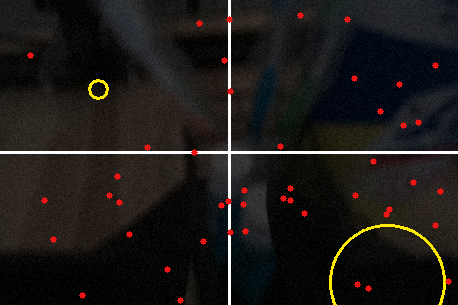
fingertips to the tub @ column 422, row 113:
Right by 3.8 in; up by 0.7 in; forward by 1.7 in.
